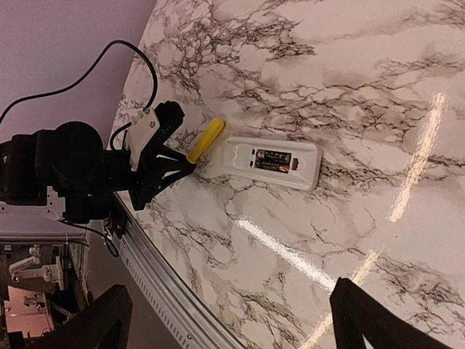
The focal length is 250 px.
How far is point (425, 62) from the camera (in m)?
0.17
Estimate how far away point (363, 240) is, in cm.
21.1
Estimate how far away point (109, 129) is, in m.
0.71
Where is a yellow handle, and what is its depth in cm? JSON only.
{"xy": [215, 126], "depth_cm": 34.6}
